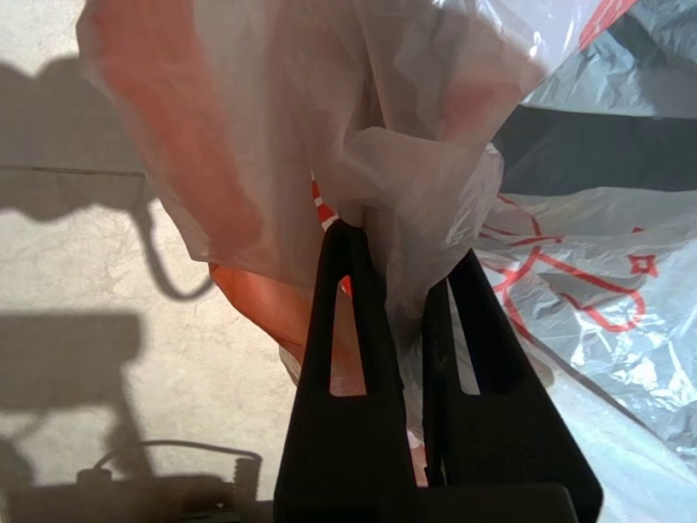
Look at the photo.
nearest to cam (the spot at (x=47, y=327)|the spot at (x=180, y=510)):
spot at (x=47, y=327)
d(the spot at (x=188, y=461), the spot at (x=21, y=386)) (cm):
15.0
dist the spot at (x=47, y=327) to the spot at (x=226, y=444) (cm):
18.0
